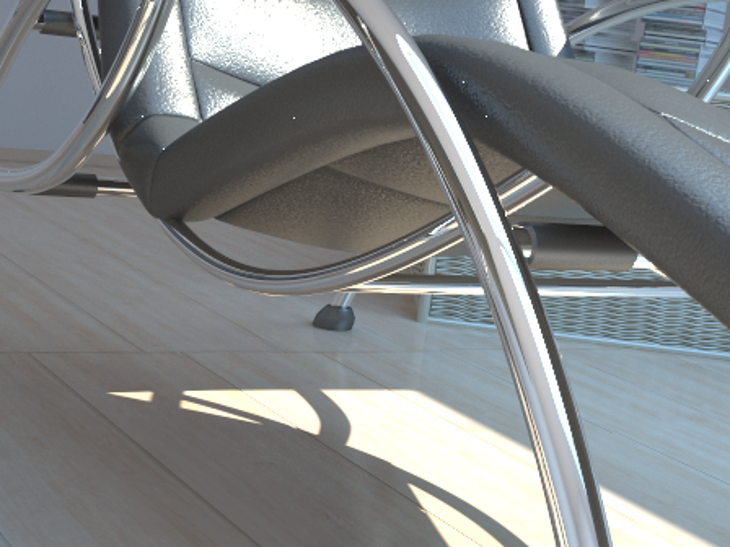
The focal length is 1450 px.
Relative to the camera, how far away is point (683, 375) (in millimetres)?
2626

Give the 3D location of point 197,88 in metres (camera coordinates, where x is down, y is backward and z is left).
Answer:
(-0.21, -1.65, 0.19)

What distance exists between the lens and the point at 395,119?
1115 mm

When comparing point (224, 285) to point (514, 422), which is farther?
point (224, 285)

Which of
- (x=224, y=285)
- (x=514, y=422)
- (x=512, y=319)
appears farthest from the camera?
(x=224, y=285)

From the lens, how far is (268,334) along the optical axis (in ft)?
8.26

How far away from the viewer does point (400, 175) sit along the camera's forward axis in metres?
1.35

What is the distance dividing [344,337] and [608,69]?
1536mm

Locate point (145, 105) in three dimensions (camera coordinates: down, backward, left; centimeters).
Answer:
(-19, -159, 24)

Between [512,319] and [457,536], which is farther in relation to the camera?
[457,536]

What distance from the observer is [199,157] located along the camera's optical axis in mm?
1411

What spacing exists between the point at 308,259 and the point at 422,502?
1.67 m

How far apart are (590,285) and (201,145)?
1.35 feet

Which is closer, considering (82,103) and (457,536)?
(457,536)

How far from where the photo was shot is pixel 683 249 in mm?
856

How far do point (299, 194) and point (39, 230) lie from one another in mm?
1941

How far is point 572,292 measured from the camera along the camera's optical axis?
1435 mm

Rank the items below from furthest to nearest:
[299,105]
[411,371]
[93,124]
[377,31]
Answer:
[411,371]
[93,124]
[299,105]
[377,31]

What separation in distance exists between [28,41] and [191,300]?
1982 mm

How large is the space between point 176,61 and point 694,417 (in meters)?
1.11

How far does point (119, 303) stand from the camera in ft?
8.58

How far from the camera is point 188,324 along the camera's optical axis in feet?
8.25

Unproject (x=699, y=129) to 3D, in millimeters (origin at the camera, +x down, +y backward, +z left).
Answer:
(-100, -1004, -233)
